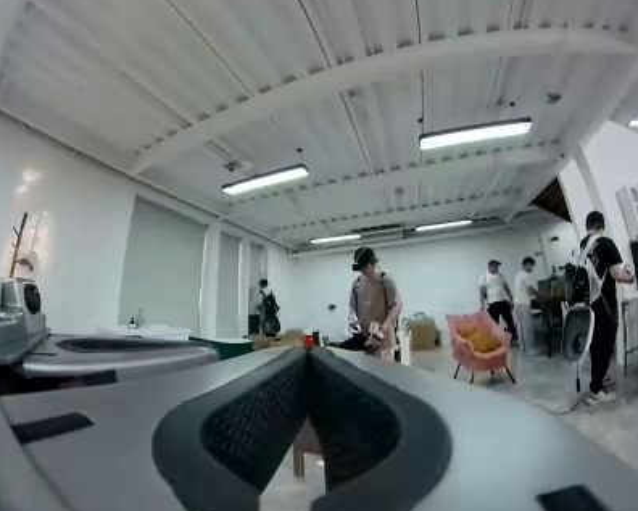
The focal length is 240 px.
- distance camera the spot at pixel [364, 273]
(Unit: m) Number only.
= 2.175
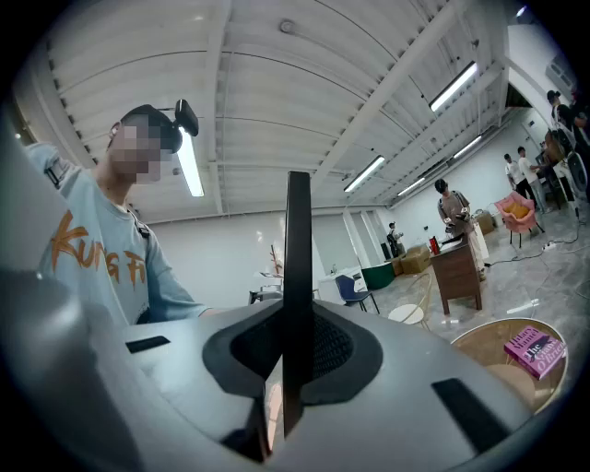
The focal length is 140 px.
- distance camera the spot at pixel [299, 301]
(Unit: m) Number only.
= 0.088
